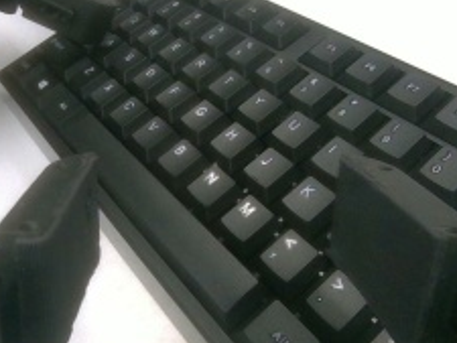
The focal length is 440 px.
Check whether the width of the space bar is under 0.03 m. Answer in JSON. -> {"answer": true}
